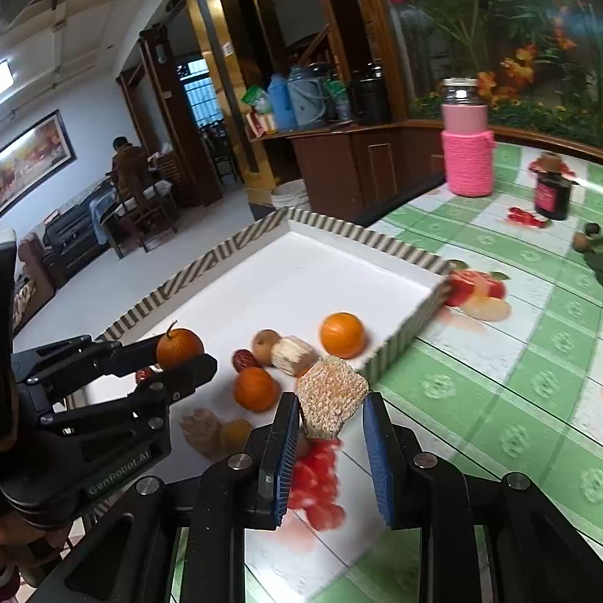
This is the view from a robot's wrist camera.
The span of the beige crumbly chunk at (332, 389) from edge to edge is 2.6 centimetres.
The direct distance between the pink bottle at (468, 142) and the beige crumbly chunk at (332, 389) works out to 41.2 centimetres.
